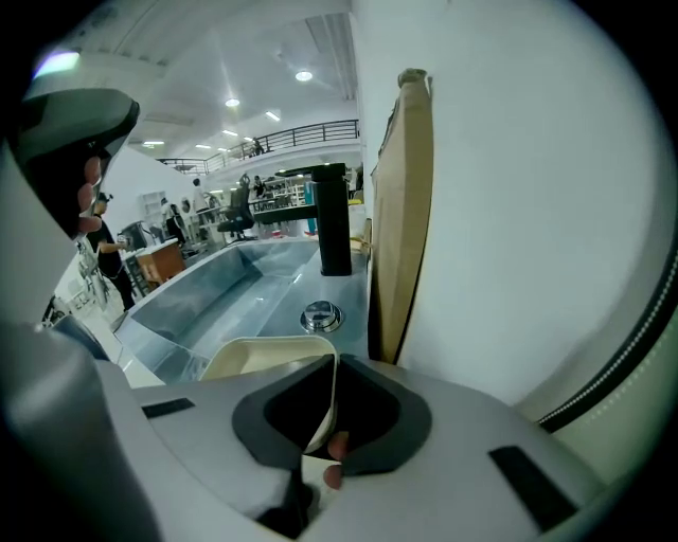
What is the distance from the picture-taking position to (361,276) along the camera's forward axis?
0.269 metres

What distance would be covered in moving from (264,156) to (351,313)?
692.9 centimetres

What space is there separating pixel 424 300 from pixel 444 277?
0.105 feet

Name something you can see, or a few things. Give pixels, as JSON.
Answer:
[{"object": "dish", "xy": [266, 357]}]

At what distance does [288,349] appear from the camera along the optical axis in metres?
0.162

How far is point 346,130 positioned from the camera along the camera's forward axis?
15.944 feet

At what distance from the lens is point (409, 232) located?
10.1cm

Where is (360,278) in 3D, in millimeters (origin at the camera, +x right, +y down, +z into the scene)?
(36, 10, 264)

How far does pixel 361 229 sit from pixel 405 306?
1196mm

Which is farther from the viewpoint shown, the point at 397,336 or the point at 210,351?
the point at 210,351

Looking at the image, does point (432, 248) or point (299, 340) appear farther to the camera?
point (299, 340)

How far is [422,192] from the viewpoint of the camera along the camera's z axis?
85 millimetres

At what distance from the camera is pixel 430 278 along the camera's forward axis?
93 mm

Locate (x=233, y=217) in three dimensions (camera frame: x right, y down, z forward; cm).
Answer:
(-168.4, -88.3, 219.6)

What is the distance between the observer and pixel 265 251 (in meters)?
0.520

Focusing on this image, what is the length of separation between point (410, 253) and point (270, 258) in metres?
0.515

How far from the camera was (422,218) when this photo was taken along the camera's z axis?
0.093 metres

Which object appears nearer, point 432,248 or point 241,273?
point 432,248
